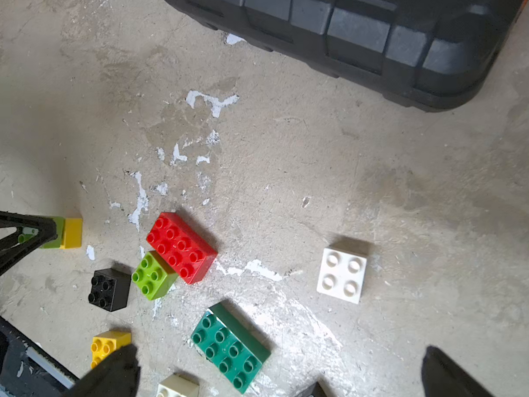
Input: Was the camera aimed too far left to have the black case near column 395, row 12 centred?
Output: Yes.
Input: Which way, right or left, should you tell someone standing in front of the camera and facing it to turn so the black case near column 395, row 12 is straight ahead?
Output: Left.
